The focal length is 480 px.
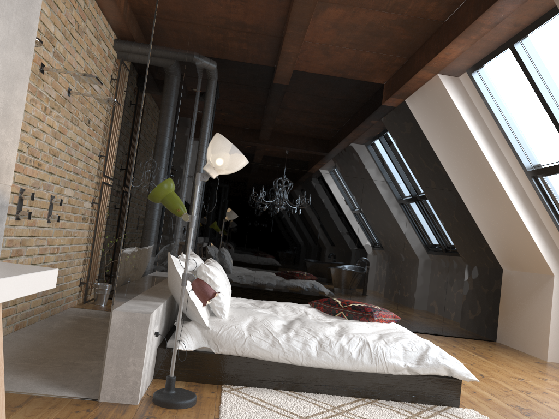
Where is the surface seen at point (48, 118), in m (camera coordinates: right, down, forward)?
(-1.93, -0.76, 4.05)

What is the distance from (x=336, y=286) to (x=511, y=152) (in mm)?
2731

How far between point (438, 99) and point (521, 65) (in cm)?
135

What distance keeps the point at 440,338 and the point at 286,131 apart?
342 cm

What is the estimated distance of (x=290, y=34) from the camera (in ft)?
16.5

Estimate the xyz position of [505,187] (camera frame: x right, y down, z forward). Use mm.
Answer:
(2652, -253, 5688)

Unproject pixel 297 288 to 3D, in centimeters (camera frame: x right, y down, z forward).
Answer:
(24, 106, 648)

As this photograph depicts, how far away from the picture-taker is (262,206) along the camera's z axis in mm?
6504

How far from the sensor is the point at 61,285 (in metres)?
4.92

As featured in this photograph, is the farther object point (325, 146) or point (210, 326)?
point (325, 146)

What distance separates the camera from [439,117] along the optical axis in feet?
20.3

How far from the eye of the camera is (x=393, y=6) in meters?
4.64

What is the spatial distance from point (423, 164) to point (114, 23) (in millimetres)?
4312

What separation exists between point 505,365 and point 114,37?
5625 mm

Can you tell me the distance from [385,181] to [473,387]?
3292 millimetres

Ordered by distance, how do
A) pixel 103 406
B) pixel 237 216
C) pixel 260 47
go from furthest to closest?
pixel 237 216 → pixel 260 47 → pixel 103 406

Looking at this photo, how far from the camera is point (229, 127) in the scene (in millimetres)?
6526

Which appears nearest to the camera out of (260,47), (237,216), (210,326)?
(210,326)

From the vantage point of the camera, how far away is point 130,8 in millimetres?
5358

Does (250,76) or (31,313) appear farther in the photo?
(250,76)

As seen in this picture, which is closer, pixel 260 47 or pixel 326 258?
pixel 260 47

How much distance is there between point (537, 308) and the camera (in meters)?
5.90

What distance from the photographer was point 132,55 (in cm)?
577
